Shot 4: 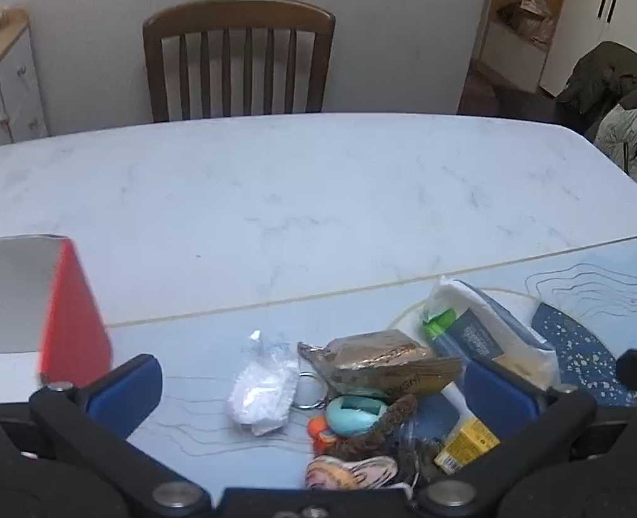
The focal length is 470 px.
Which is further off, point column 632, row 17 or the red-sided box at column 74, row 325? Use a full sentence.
For point column 632, row 17 versus the red-sided box at column 74, row 325, the deeper object is point column 632, row 17.

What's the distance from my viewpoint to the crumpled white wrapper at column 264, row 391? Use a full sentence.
The distance from the camera to the crumpled white wrapper at column 264, row 391 comes out to 266 mm.

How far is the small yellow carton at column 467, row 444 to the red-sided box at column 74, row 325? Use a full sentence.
The distance of the small yellow carton at column 467, row 444 from the red-sided box at column 74, row 325 is about 220 mm.

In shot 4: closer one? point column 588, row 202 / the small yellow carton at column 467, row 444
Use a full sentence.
For point column 588, row 202 versus the small yellow carton at column 467, row 444, closer to the camera is the small yellow carton at column 467, row 444.

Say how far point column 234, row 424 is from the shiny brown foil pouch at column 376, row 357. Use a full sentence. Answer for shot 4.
In the real scene, point column 234, row 424 and the shiny brown foil pouch at column 376, row 357 are separated by 101 mm, point to point.

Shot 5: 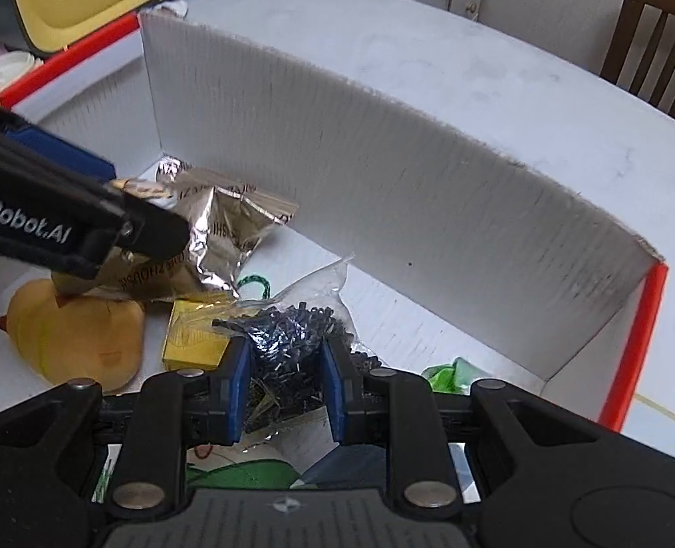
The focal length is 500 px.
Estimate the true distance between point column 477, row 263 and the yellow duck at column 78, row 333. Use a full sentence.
The distance from point column 477, row 263 to the yellow duck at column 78, row 333 is 170 mm.

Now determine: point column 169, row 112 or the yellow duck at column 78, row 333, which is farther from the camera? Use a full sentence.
Depth comparison of point column 169, row 112 and the yellow duck at column 78, row 333: the farther is point column 169, row 112.

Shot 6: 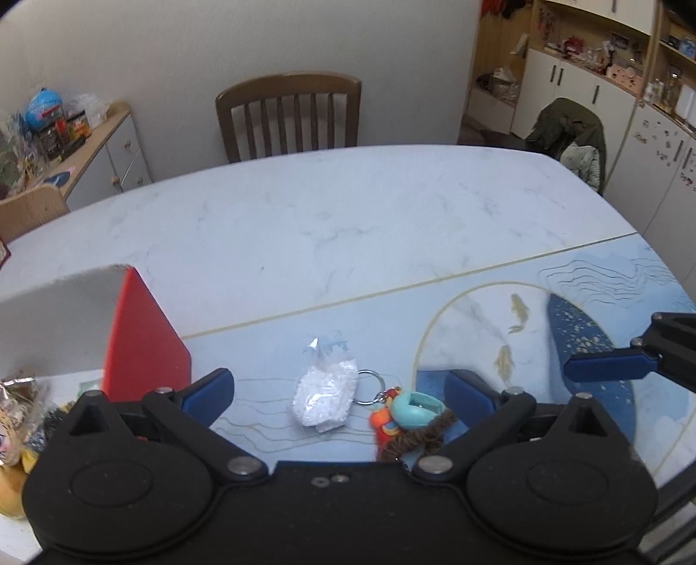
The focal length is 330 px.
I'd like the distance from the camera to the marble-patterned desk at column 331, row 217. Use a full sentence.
Along the camera's viewing axis, the marble-patterned desk at column 331, row 217 is 361 mm out.

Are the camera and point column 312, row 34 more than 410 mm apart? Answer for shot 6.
Yes

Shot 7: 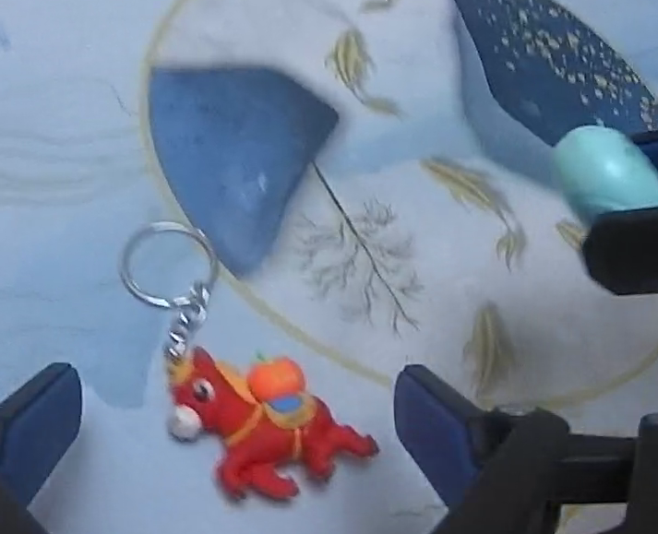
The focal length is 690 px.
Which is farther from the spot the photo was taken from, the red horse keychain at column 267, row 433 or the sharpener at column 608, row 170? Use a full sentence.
Of the pair the red horse keychain at column 267, row 433 and the sharpener at column 608, row 170, the one farther out is the red horse keychain.

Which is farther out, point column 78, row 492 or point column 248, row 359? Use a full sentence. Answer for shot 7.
Comparing point column 248, row 359 and point column 78, row 492, the more distant object is point column 248, row 359.

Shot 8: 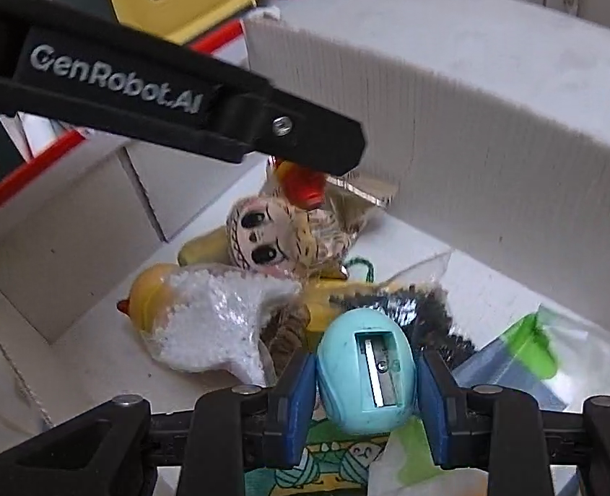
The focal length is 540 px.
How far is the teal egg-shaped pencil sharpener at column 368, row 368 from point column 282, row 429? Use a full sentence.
Measured in 3D, the distance from the teal egg-shaped pencil sharpener at column 368, row 368 to point column 282, row 429 is 43 mm.

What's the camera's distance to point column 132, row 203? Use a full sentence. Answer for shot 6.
Point column 132, row 203 has a depth from the camera of 393 mm.

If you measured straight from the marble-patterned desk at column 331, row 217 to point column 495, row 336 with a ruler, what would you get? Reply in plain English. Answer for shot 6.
Straight-line distance, the marble-patterned desk at column 331, row 217 to point column 495, row 336: 216 mm.

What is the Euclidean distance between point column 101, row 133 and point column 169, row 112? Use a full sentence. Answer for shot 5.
Between point column 101, row 133 and point column 169, row 112, the distance is 42 mm.

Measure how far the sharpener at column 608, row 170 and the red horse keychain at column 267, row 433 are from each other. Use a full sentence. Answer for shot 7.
The direct distance between the sharpener at column 608, row 170 and the red horse keychain at column 267, row 433 works out to 103 mm.

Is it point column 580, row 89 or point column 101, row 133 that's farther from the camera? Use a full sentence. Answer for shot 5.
Of point column 580, row 89 and point column 101, row 133, the one farther from the camera is point column 580, row 89.

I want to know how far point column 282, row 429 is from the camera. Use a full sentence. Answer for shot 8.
Point column 282, row 429 is at a depth of 93 mm.

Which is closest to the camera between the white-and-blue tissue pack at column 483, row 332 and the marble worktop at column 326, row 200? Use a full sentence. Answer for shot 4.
Of the marble worktop at column 326, row 200 and the white-and-blue tissue pack at column 483, row 332, the one nearer the lens is the white-and-blue tissue pack.

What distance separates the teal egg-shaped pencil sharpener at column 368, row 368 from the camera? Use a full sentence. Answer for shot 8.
The depth of the teal egg-shaped pencil sharpener at column 368, row 368 is 131 mm.

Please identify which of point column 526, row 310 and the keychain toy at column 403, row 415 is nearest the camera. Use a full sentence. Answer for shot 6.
For point column 526, row 310 versus the keychain toy at column 403, row 415, closer to the camera is the keychain toy at column 403, row 415.

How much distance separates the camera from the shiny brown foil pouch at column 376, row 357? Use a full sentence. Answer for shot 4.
As far as I can tell, the shiny brown foil pouch at column 376, row 357 is 261 mm from the camera.

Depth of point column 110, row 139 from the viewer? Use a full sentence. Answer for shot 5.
From the lens, point column 110, row 139 is about 250 mm away.

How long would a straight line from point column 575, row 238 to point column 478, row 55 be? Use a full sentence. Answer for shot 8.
Going straight from point column 575, row 238 to point column 478, row 55 covers 250 mm.

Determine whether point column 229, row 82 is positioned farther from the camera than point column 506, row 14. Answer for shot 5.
No

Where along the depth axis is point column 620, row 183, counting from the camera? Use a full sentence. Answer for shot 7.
The scene depth at point column 620, row 183 is 129 mm.

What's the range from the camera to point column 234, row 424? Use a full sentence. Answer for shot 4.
Point column 234, row 424 appears at a camera distance of 280 mm.

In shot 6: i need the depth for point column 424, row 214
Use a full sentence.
Looking through the camera, point column 424, row 214 is about 370 mm away.

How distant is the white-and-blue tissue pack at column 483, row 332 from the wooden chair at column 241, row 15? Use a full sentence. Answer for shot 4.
Between the wooden chair at column 241, row 15 and the white-and-blue tissue pack at column 483, row 332, the distance is 906 mm.

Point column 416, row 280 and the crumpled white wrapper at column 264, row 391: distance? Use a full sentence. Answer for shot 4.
The crumpled white wrapper at column 264, row 391 lies at a distance from point column 416, row 280 of about 177 mm.

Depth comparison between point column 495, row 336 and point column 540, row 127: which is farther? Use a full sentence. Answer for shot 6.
Of point column 495, row 336 and point column 540, row 127, the one sitting further away is point column 540, row 127.

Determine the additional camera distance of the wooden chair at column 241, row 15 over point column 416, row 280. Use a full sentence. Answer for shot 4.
Behind point column 416, row 280, at a greater camera distance, sits the wooden chair at column 241, row 15, by 539 mm.

